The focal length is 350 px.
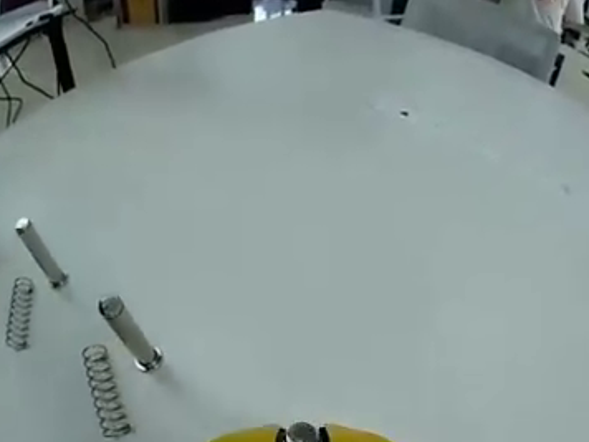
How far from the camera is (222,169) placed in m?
0.306

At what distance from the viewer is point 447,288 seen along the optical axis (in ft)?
0.717

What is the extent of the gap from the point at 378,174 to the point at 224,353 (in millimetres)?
208

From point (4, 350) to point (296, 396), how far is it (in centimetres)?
20.1

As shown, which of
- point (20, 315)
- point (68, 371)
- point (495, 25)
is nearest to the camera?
point (68, 371)

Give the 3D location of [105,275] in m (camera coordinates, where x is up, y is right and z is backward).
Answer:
(-0.034, -0.131, -0.215)

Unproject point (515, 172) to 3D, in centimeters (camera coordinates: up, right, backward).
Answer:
(6.5, 25.2, -34.4)

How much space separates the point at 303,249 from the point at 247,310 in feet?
0.200

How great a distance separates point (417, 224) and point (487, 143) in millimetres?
217

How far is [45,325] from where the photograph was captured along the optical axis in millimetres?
183

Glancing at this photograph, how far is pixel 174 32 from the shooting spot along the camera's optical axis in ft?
10.889

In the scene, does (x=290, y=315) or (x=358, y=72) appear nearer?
(x=290, y=315)

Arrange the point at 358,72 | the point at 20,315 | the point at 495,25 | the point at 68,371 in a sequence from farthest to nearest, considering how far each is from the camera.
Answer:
the point at 495,25, the point at 358,72, the point at 20,315, the point at 68,371

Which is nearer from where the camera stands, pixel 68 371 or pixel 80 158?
pixel 68 371

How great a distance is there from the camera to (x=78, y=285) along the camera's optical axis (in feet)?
0.681

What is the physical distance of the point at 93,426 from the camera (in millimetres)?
140

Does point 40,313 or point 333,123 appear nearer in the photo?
point 40,313

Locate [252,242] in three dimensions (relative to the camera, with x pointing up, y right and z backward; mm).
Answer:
(-15, -29, -242)

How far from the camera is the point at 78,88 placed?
49.4 centimetres

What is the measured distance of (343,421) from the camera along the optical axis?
15.4 cm

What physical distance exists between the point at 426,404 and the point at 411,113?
36.1cm

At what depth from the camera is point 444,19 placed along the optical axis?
33.12 inches

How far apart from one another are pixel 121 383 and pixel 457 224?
10.57 inches
